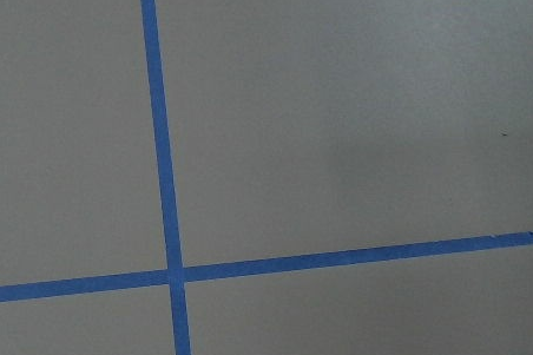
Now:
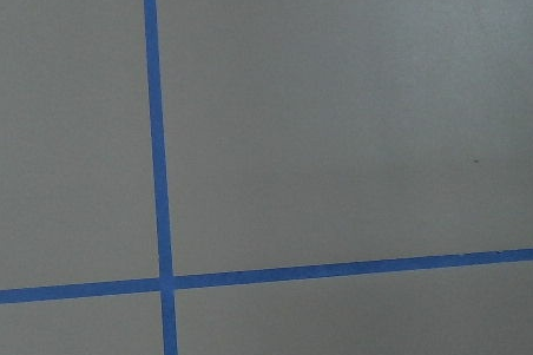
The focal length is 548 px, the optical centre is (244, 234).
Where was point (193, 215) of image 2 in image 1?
[203, 200]
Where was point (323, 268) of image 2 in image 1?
[346, 254]
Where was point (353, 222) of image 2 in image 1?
[376, 203]
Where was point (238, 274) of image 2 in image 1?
[254, 263]
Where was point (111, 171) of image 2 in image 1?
[110, 154]
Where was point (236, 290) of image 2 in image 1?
[252, 281]
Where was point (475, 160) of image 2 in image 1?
[503, 134]
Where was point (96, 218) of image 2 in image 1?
[95, 206]
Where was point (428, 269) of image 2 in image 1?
[457, 252]
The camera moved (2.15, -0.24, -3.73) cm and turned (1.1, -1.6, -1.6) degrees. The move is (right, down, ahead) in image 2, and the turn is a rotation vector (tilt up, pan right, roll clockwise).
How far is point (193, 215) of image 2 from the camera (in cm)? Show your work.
In image 1: (203, 200)
Lens distortion: small
With the camera's turn undone = (203, 200) rotated by (-1.1, 1.6, 1.6) degrees = (219, 210)
Disparity in x = 219 − 193 = 26 px
Pixels from centre = 219 − 244 = -25 px
Depth = (focal length × move right − pixels from centre × move ahead) ÷ disparity = (548 × 2.15 − (-25) × (-3.73)) ÷ 26 = (1178.2 − 93.25) ÷ 26 = 1084.95 ÷ 26 = 41.7 cm
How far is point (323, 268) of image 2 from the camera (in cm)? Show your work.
In image 1: (346, 254)
Lens distortion: small
With the camera's turn undone = (346, 254) rotated by (-1.1, 1.6, 1.6) degrees = (361, 268)
Disparity in x = 361 − 323 = 38 px
Pixels from centre = 361 − 244 = 117 px
Depth = (focal length × move right − pixels from centre × move ahead) ÷ disparity = (548 × 2.15 − 117 × (-3.73)) ÷ 38 = (1178.2 − (-436.41)) ÷ 38 = 1614.61 ÷ 38 = 42.5 cm
